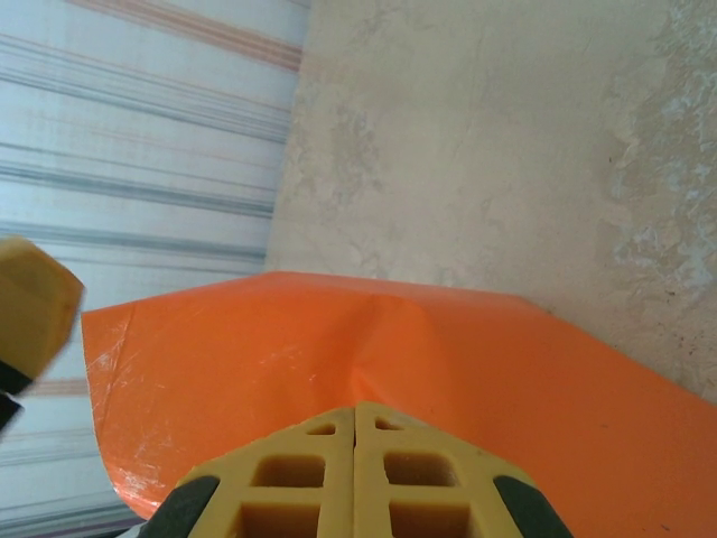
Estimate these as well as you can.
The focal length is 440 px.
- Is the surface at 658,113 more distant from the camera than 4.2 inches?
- yes
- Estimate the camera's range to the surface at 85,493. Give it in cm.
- 68.3 centimeters
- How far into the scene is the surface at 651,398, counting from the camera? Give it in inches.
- 6.5 inches
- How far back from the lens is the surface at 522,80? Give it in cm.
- 26.5 centimeters
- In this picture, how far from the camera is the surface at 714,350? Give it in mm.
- 172 millimeters
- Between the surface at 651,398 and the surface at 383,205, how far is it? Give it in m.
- 0.262 meters
